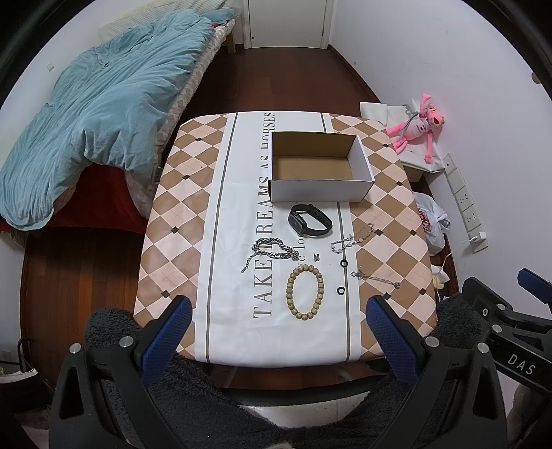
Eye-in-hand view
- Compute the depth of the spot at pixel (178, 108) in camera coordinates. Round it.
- Approximately 56 cm
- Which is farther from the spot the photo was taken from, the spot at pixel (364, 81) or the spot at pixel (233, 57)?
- The spot at pixel (233, 57)
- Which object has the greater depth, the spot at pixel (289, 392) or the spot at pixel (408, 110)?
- The spot at pixel (408, 110)
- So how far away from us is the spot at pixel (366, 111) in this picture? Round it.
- Approximately 89 cm
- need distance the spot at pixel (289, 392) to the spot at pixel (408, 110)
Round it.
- Approximately 127 cm
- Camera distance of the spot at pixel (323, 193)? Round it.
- Approximately 36 cm
